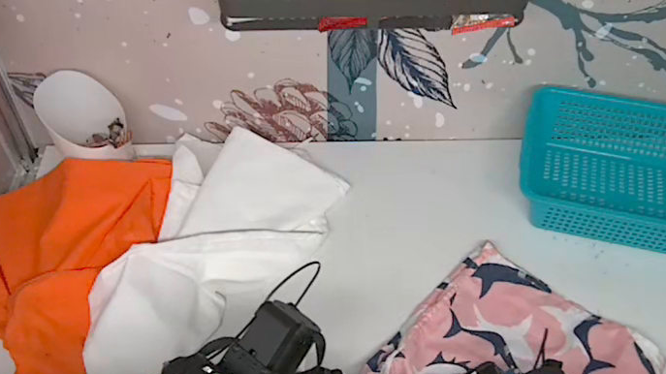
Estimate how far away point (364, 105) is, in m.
1.240
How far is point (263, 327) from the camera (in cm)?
67.5
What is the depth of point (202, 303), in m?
1.027
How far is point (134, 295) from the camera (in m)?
0.975
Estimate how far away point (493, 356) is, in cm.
96.8
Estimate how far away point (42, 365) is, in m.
0.938
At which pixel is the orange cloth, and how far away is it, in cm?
(42, 248), 107.5 cm
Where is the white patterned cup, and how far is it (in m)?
(83, 119), 1.123 m
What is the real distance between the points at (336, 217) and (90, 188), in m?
0.389
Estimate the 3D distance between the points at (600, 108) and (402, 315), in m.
0.499
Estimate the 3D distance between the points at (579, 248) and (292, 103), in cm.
53.2
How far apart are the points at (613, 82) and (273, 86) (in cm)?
58.7
